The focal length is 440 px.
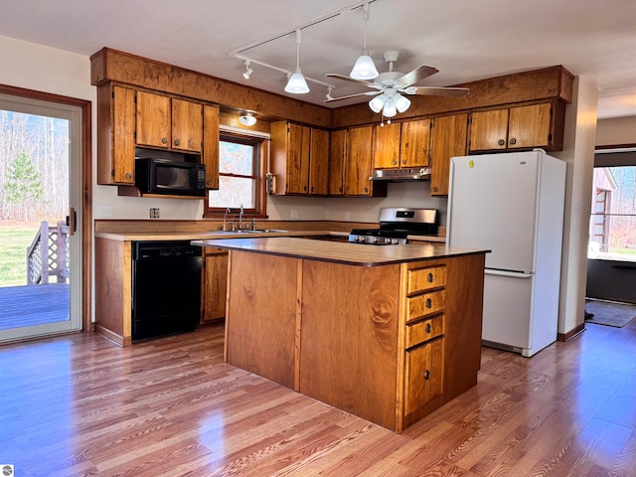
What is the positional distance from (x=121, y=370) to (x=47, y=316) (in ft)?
4.19

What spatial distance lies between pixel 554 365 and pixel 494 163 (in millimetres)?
1692

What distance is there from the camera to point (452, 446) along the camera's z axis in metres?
2.22

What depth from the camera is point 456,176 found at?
13.1 ft

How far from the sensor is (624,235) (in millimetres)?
6328

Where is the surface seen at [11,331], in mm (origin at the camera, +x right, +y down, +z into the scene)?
(-2535, 768, 3680)

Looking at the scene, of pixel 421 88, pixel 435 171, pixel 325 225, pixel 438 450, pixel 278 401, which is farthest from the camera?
pixel 325 225

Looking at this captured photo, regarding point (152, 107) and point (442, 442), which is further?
point (152, 107)

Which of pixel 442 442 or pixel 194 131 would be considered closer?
pixel 442 442

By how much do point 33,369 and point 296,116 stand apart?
146 inches

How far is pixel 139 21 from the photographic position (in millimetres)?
3160

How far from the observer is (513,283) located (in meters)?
3.73

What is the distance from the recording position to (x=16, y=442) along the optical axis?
213 centimetres

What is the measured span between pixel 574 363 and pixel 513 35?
2.57m

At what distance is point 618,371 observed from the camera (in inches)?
133

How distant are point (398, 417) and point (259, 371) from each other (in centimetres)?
113

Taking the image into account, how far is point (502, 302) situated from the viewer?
3.80 meters

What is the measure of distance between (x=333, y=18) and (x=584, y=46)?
1.97m

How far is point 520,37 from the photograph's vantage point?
326 centimetres

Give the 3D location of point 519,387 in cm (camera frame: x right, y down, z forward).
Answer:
(137, 101, 303)

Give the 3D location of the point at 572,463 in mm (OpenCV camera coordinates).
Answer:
(1203, 1062, 2100)

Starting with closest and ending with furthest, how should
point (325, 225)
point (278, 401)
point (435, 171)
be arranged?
point (278, 401) < point (435, 171) < point (325, 225)

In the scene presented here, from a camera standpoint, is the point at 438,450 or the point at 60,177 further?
the point at 60,177
